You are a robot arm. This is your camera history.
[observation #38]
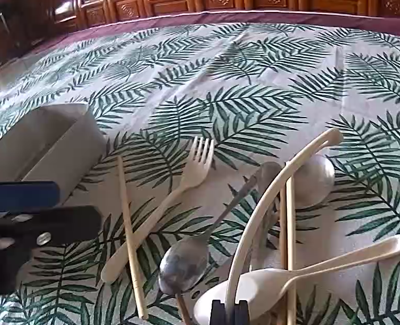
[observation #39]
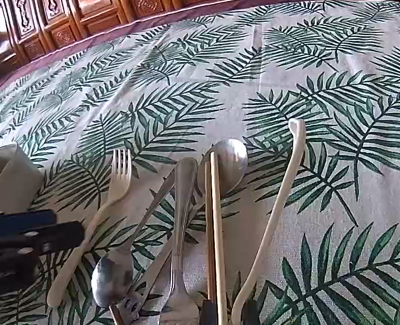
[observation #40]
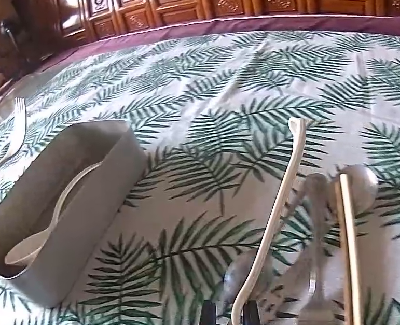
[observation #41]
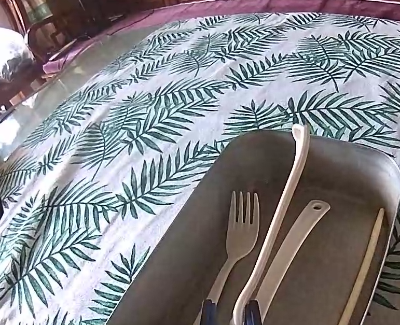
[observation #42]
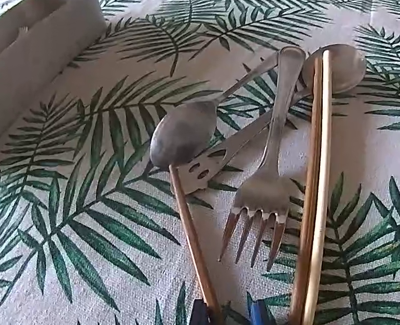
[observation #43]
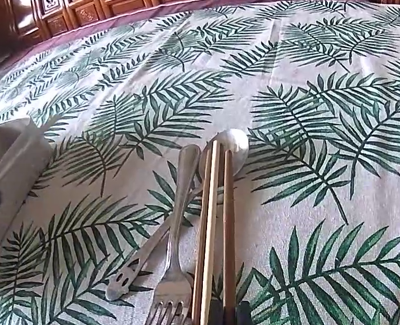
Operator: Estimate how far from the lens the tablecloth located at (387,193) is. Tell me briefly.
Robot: 20.5 centimeters, roughly.
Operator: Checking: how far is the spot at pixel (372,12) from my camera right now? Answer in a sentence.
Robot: It's about 47.1 centimeters away.
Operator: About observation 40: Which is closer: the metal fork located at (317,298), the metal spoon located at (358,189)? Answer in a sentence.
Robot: The metal fork is nearer.
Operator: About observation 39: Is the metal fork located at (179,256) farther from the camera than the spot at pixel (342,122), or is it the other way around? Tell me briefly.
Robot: The spot at pixel (342,122), I'd say.
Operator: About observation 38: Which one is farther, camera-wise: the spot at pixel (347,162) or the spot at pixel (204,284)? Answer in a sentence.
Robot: It's the spot at pixel (347,162).
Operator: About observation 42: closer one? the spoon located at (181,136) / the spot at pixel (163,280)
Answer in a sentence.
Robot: That's the spot at pixel (163,280).
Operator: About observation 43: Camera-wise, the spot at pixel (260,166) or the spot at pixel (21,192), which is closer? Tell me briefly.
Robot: The spot at pixel (260,166), it seems.
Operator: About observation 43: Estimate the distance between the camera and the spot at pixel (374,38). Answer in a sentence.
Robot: The camera is 39.2 centimeters from the spot at pixel (374,38).
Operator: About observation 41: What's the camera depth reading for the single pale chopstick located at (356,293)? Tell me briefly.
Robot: Depth: 16.8 centimeters.
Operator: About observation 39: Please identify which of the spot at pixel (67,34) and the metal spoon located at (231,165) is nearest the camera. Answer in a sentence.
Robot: The metal spoon located at (231,165) sits closer.
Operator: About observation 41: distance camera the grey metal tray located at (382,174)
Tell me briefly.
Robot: 18.3 centimeters, roughly.
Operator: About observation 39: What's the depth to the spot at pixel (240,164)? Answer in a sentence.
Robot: It's roughly 24.2 centimeters from the lens.
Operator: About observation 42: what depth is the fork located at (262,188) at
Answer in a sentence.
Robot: I'd say 15.7 centimeters.
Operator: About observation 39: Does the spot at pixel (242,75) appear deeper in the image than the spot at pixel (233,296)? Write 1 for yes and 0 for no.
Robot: 1
